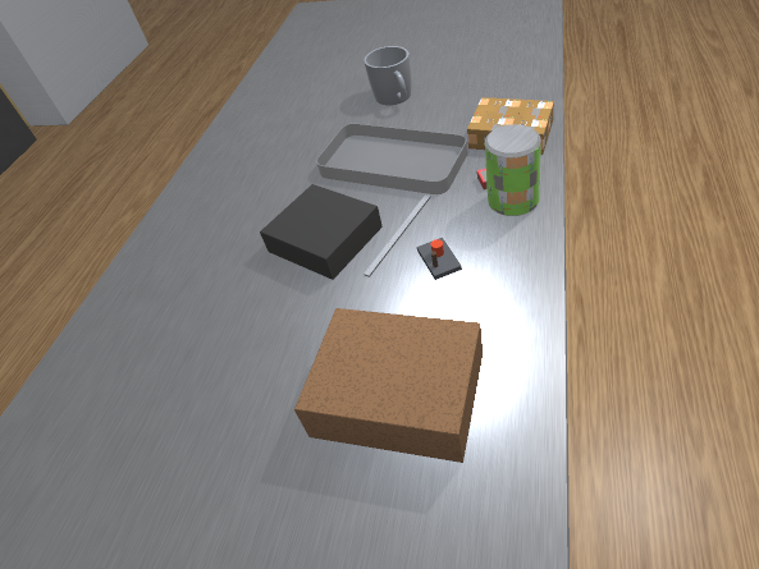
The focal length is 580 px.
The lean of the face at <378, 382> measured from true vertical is 90 deg.
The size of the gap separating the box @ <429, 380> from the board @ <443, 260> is 107 millimetres.
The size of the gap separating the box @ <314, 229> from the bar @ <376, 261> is 27 millimetres.
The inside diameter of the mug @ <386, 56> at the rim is 75 millimetres.
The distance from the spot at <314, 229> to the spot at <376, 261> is 98 millimetres.
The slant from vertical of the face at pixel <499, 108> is 90 deg.
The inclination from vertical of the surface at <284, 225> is 90 deg.
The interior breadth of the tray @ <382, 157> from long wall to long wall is 122 millimetres.
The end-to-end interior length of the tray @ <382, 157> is 225 millimetres.
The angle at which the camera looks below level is 47 deg.
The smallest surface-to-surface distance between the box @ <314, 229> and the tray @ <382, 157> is 62 millimetres.
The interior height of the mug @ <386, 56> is 77 millimetres.
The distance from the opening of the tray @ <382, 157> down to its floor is 23 millimetres.
